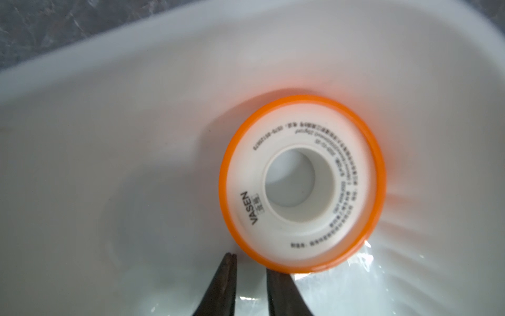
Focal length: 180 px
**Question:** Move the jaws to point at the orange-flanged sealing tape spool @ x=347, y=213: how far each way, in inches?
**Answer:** Jog 1.7 inches to the right and 1.3 inches up.

